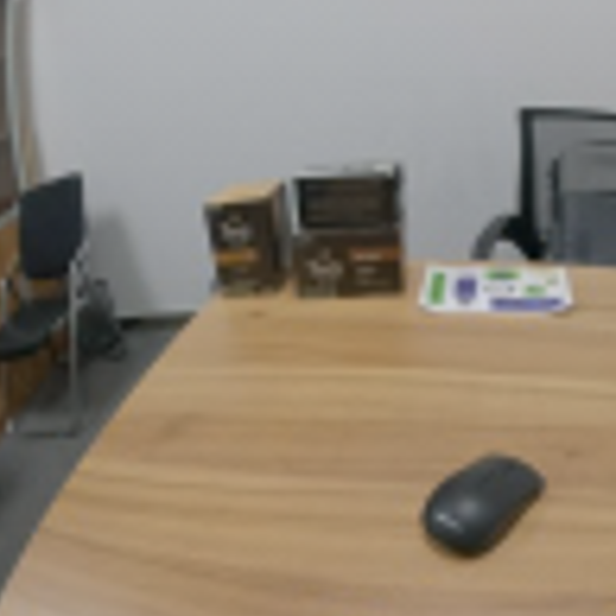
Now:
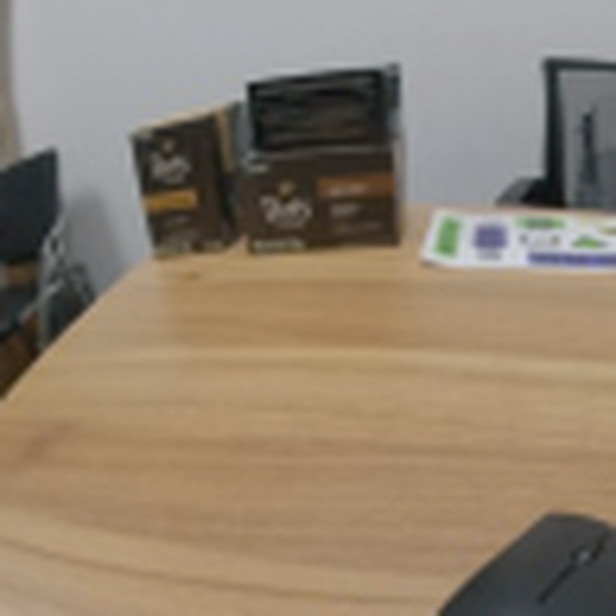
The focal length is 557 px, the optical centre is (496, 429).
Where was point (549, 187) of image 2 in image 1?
[522, 223]
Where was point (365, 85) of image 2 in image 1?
[379, 186]
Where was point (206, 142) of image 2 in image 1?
[264, 216]
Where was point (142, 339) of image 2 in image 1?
[232, 359]
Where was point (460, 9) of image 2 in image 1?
[448, 56]
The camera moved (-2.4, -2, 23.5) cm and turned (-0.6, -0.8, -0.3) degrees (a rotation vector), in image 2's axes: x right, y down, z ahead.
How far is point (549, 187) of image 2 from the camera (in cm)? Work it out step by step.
In image 1: (522, 223)
Lens distortion: too large to triangulate
Depth by eye ≈ 116.5 cm
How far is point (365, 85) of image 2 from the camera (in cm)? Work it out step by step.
In image 1: (379, 186)
Lens distortion: too large to triangulate
Depth by eye ≈ 39.0 cm
